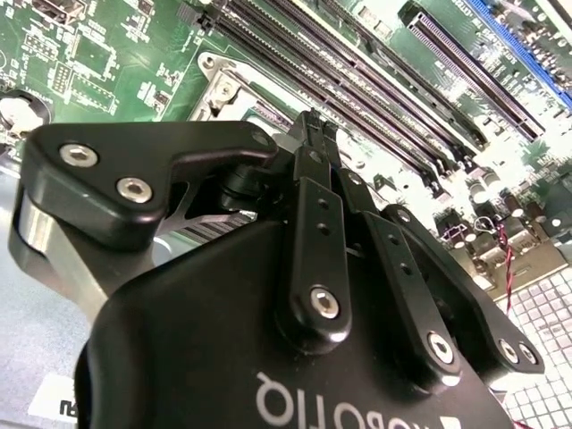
Point [242, 52] and point [400, 303] differ in depth, and the closer of them is point [400, 303].
By my estimate, point [492, 353] is 9 cm from the camera.
distance from point [340, 256] to point [461, 162] is roughly 12 cm
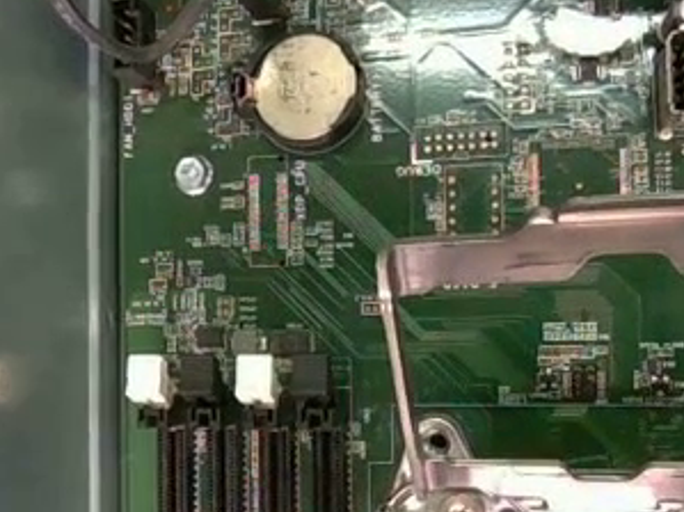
By my estimate, point [271, 410] is 15 cm from the camera.
distance from point [156, 193] to point [282, 494] is roughly 6 cm
